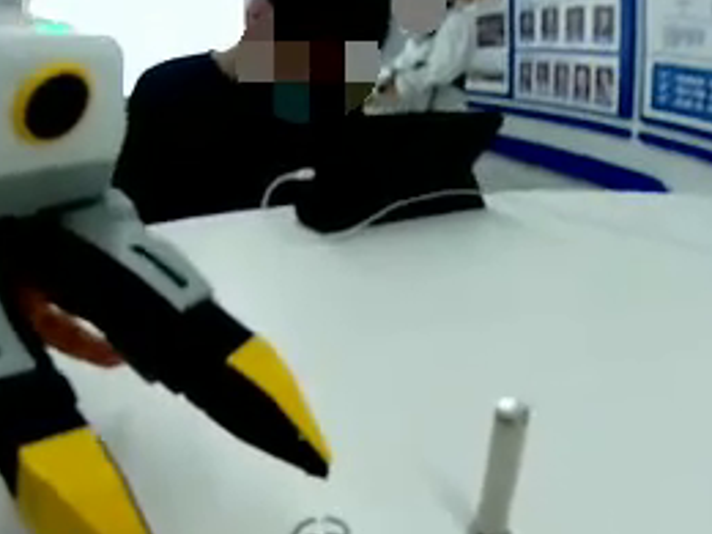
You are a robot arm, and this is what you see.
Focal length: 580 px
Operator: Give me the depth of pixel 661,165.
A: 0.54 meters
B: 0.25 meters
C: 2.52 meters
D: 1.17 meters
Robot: C: 2.52 meters
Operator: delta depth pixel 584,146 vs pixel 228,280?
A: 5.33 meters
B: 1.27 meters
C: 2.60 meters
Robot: C: 2.60 meters
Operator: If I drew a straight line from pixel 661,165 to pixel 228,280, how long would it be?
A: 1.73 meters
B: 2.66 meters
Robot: B: 2.66 meters
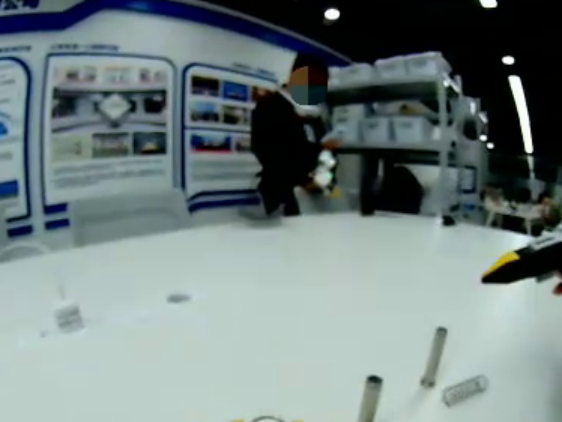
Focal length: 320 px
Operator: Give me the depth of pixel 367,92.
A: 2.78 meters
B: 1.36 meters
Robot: A: 2.78 meters
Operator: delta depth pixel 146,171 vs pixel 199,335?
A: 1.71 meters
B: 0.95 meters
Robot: A: 1.71 meters
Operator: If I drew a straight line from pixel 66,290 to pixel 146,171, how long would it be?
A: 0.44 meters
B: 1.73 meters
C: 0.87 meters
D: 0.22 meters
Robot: B: 1.73 meters
